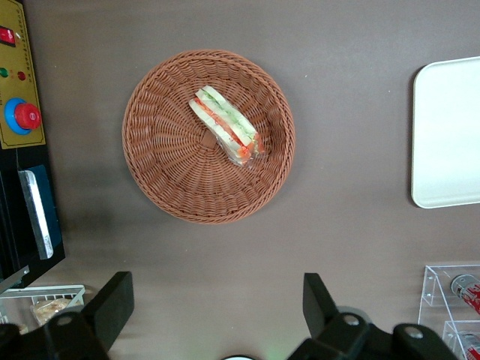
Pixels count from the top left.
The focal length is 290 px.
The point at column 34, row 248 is 105 millimeters above the tabletop.
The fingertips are 398 millimeters off the tabletop.
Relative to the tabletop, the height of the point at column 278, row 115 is 43 millimeters.
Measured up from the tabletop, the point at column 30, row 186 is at 110 millimeters.
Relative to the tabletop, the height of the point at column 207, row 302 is 0 millimeters.
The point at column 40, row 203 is 107 millimeters above the tabletop.
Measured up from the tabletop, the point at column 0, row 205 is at 141 millimeters.
